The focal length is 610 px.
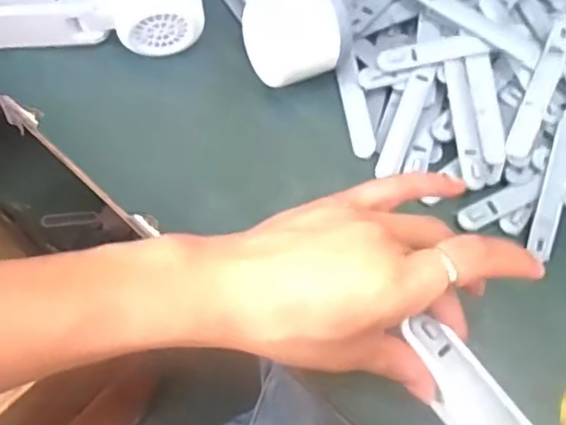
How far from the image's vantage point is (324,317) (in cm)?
29.0

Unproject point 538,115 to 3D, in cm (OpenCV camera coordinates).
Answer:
(15.8, -6.2, 42.4)

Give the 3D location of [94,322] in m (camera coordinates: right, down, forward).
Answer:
(-0.088, 0.051, 0.273)

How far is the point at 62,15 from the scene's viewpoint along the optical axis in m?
0.386

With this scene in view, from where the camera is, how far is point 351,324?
28.9 centimetres

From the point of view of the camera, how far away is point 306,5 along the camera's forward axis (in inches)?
16.41

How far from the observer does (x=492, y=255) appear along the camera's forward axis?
29.7 cm

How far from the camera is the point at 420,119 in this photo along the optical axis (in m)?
0.425

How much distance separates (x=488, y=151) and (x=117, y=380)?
0.555 meters

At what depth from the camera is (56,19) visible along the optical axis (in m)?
0.388

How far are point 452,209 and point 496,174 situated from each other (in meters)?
0.036

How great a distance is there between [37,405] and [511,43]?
0.521 metres

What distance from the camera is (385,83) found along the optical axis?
422mm

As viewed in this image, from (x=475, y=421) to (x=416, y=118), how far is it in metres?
0.190

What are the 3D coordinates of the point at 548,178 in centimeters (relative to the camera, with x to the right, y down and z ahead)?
(16.2, -2.1, 42.0)

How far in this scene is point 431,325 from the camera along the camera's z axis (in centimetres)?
33.9

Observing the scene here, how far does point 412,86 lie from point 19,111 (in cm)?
26.6
